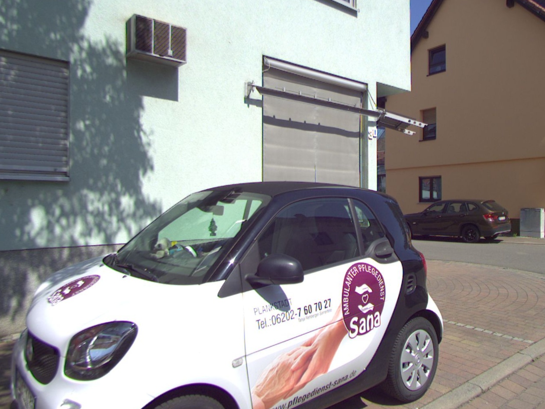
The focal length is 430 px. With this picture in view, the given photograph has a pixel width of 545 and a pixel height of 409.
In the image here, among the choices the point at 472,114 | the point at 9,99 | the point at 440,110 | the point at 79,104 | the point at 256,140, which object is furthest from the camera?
the point at 440,110

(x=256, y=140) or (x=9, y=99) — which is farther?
(x=256, y=140)

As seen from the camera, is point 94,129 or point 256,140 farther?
point 256,140

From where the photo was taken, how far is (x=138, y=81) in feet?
17.8

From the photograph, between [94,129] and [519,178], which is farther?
[519,178]

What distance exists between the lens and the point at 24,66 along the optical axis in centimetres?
473

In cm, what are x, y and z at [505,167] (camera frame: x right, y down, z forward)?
(955, -147, 1707)

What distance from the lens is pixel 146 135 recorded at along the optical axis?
5486mm

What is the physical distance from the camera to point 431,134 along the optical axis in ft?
78.3

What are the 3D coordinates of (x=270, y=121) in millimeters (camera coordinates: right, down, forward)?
(-20, -1275, 6812)

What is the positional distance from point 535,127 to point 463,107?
3317mm

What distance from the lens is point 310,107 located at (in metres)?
7.30

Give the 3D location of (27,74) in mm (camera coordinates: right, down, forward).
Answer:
(-2618, -1344, 4750)

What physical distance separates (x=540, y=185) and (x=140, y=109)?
1587cm

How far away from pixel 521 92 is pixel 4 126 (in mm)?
17586

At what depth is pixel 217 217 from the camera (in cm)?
292

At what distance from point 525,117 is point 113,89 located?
641 inches

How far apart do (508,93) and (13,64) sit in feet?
57.5

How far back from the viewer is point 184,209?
326cm

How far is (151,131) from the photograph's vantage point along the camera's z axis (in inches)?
218

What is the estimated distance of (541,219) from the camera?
15576mm

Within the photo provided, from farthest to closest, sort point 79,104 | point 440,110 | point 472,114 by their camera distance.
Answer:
point 440,110 → point 472,114 → point 79,104

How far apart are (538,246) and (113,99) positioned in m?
12.6
